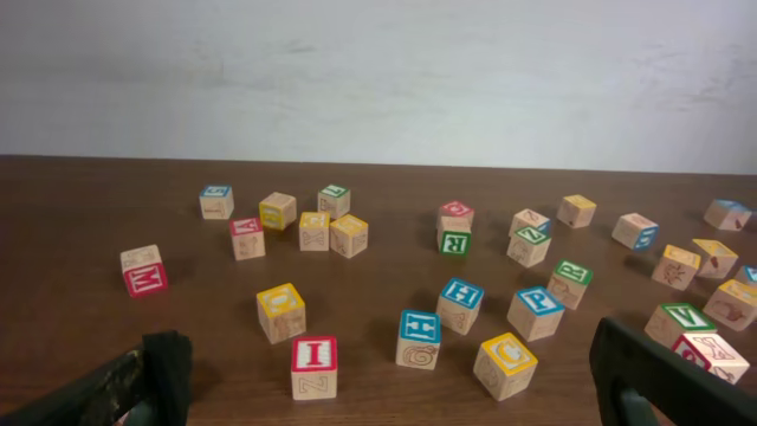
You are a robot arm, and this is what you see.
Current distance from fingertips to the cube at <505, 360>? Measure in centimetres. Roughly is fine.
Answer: 21
